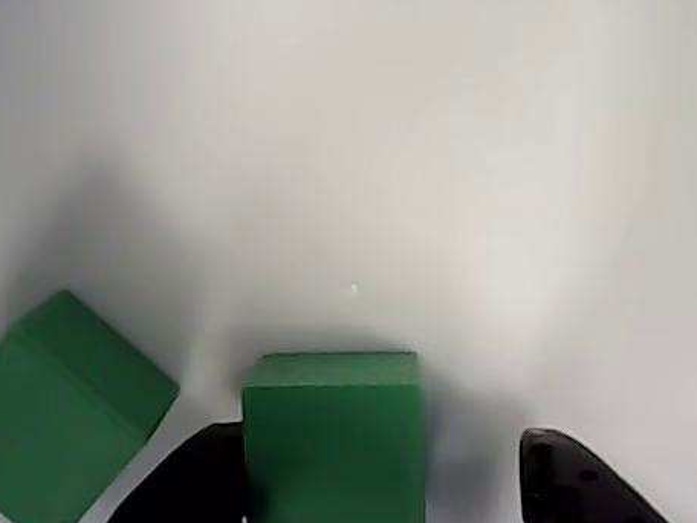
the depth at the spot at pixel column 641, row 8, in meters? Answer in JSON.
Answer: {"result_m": 0.111}
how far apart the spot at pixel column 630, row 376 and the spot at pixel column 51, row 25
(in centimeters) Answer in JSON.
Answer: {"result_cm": 9.8}
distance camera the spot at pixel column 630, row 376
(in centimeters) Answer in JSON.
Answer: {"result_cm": 11.3}
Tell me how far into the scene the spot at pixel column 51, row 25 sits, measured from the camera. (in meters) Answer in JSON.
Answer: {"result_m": 0.110}
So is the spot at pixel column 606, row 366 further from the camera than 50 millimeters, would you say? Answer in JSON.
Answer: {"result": true}
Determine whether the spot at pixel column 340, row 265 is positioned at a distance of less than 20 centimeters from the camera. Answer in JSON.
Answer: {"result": true}
